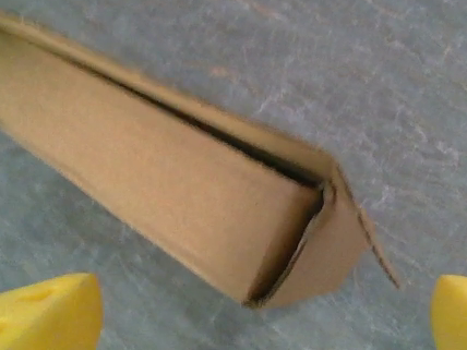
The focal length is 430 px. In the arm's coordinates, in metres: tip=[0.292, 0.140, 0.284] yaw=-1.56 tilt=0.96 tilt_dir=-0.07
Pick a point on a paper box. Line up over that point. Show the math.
Paper box: pixel (165, 172)
Where the gripper would land: (230, 348)
Error right in the image ≈ -0.036 m
Error up in the image ≈ 0.059 m
Image right, in the arm's axes = (cos(yaw), sin(yaw)) = (cos(-1.56), sin(-1.56)) = (0.011, -1.000)
Image up, in the arm's axes = (-sin(yaw), cos(yaw)) = (1.000, 0.011)
Move = error right × image right + error up × image up = -0.036 × (0.011, -1.000) + 0.059 × (1.000, 0.011) = (0.059, 0.037) m
Target = tip + move = (0.292, 0.140) + (0.059, 0.037) = (0.351, 0.177) m
Distance to move = √(0.059² + 0.037²) = 0.070 m
Already lined up (within 0.02 m)? 0.070 ≥ 0.02, so no
